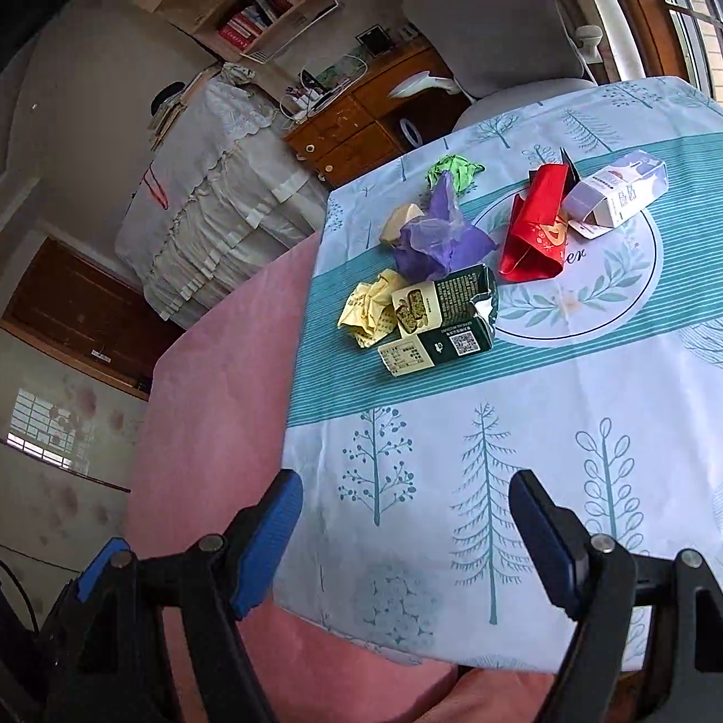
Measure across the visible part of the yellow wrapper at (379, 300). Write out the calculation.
Actual size ~ 7.3 cm
Endpoints: (353, 336), (399, 275)
Size in pixels = sqrt((399 - 353)**2 + (336 - 275)**2) = 76 px
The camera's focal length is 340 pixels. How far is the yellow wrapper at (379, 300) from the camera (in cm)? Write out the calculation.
Depth = focal length * actual size / size in pixels = 340 * 7.3 / 76 = 32.7 cm
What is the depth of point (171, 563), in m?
0.063
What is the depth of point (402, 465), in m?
0.269
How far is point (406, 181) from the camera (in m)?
0.441
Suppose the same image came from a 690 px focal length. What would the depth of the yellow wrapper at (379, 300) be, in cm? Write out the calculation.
Depth = focal length * actual size / size in pixels = 690 * 7.3 / 76 = 66.3 cm
